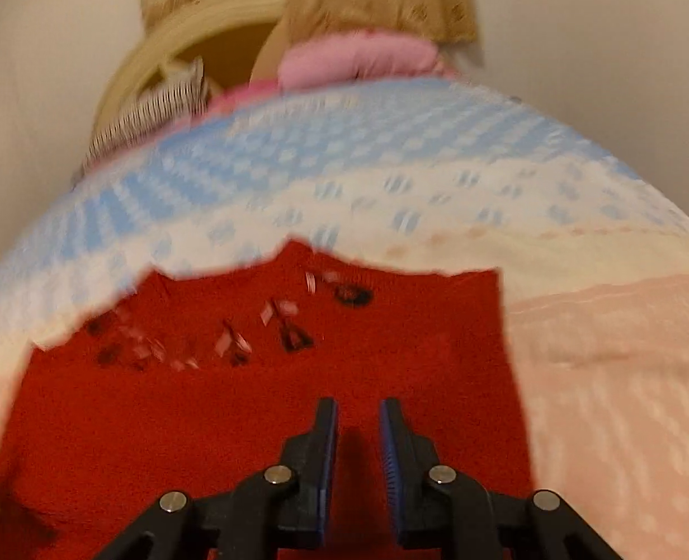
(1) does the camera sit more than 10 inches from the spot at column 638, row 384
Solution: No.
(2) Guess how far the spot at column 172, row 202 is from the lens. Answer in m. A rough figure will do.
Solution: 0.46 meters.
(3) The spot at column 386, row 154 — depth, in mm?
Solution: 409 millimeters.
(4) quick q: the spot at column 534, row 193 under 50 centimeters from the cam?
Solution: Yes.
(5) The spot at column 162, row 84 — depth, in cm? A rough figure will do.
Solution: 128 centimeters.
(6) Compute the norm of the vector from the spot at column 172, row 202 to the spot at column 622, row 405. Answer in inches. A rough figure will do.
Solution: 22 inches.
